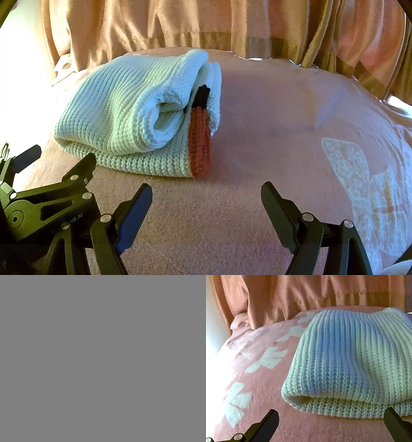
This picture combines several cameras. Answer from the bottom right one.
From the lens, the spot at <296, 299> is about 20.4 in away.
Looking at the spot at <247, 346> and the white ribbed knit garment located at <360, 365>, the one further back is the spot at <247, 346>.
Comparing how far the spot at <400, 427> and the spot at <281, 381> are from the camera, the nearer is the spot at <400, 427>.
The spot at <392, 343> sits 5.7 in from the camera.
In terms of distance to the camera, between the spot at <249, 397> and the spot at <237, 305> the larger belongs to the spot at <237, 305>.
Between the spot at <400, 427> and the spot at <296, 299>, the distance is 22.1 in.
